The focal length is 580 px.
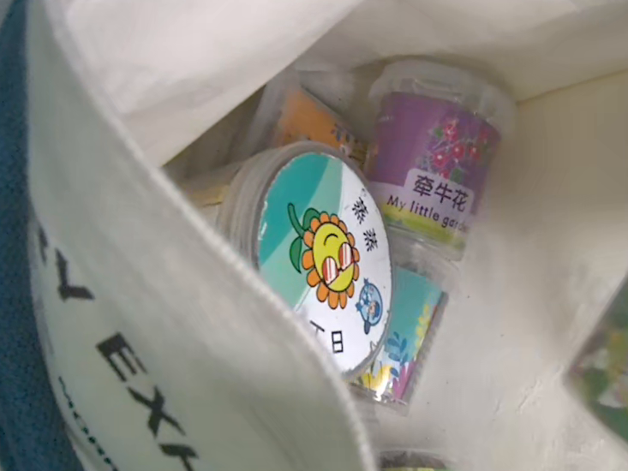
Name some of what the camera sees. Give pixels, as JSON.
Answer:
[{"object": "canvas bag", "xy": [179, 254]}]

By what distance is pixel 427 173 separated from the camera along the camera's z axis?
25.5cm

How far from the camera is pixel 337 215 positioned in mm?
222

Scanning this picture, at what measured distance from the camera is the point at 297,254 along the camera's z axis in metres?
0.216

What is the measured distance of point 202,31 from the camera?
132 mm

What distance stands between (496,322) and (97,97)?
24.4 cm

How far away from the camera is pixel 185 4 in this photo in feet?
0.398

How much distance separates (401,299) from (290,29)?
142 mm

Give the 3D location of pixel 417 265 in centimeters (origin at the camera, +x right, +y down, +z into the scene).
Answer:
(5.0, 1.4, 27.0)

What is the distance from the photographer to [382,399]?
0.268 metres

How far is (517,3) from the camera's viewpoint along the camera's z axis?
0.652ft

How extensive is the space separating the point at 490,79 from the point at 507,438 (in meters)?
0.158

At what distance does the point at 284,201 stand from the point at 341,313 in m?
0.050

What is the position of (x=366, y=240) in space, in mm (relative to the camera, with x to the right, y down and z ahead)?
(22, 3, 236)

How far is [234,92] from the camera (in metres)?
0.167
